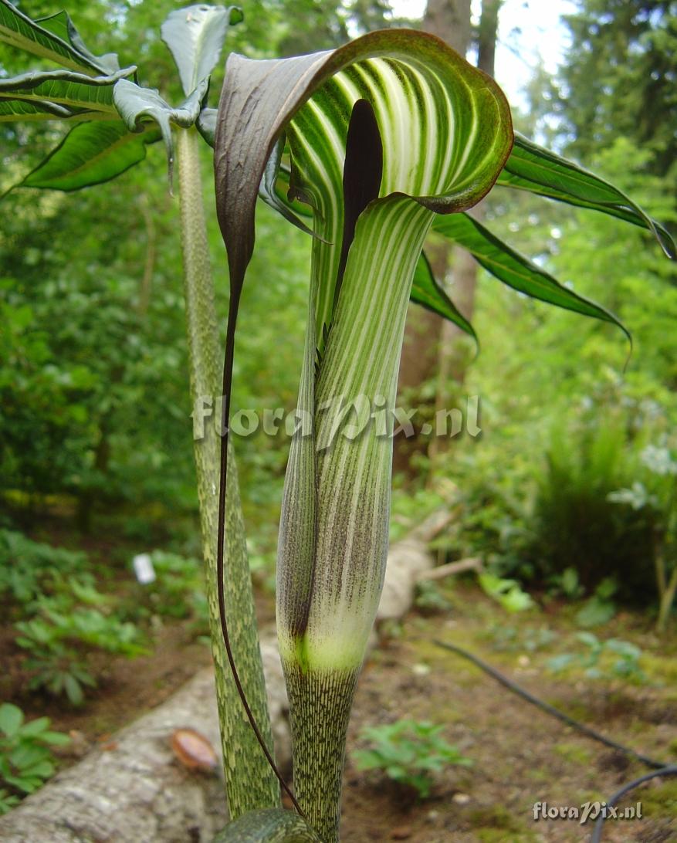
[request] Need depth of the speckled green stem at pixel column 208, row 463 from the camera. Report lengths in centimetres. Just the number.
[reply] 29.2
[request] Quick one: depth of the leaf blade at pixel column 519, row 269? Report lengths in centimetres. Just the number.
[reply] 33.4
